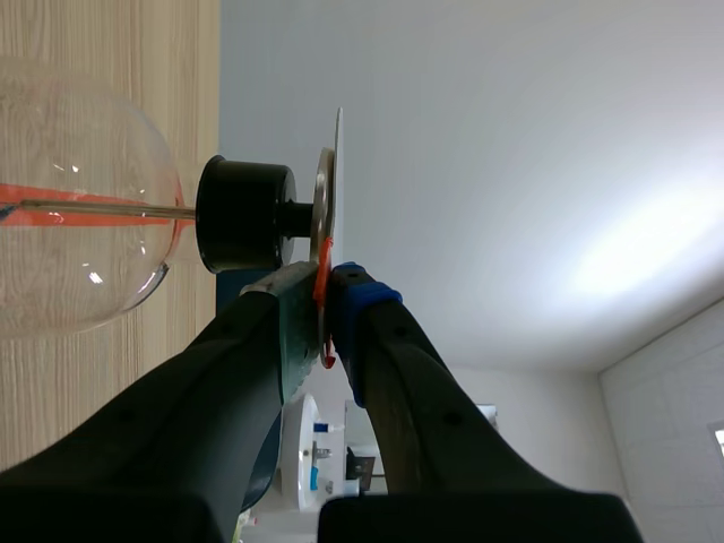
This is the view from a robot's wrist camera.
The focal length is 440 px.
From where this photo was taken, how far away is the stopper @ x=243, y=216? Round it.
About 13 cm.
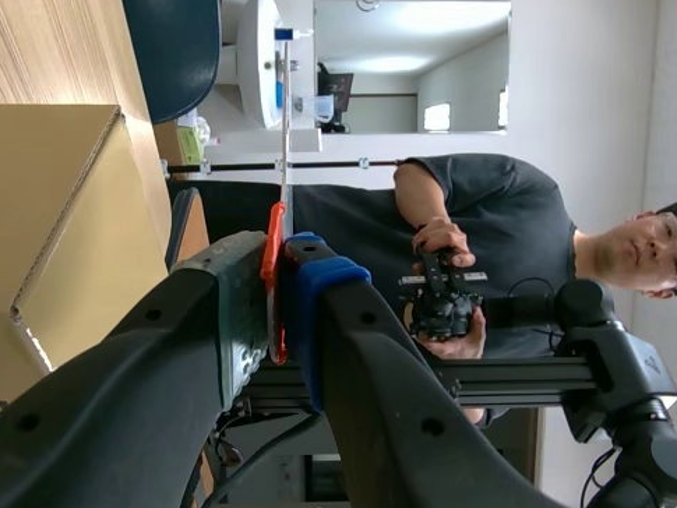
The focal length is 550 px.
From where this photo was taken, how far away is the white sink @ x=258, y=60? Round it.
About 230 cm.
